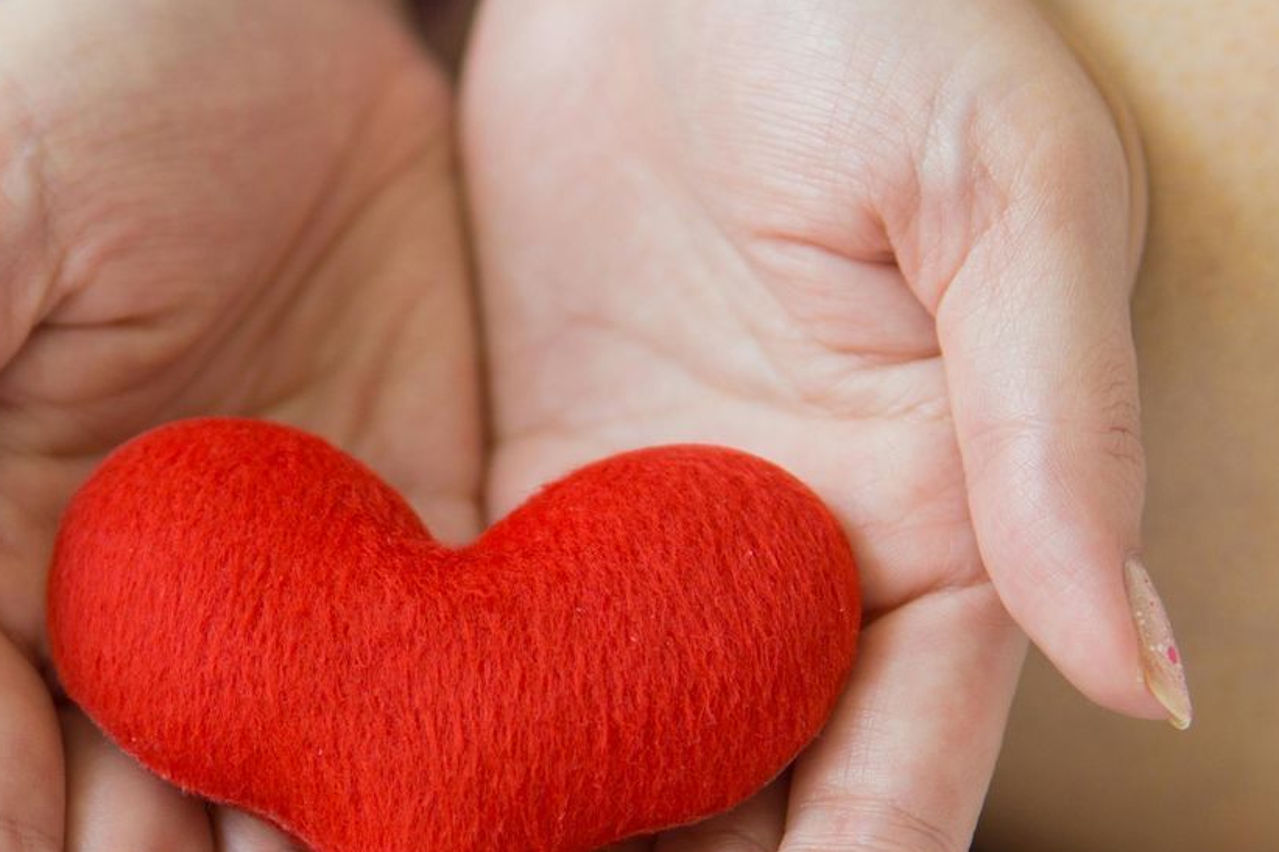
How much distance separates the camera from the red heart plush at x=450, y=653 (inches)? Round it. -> That's 13 inches.
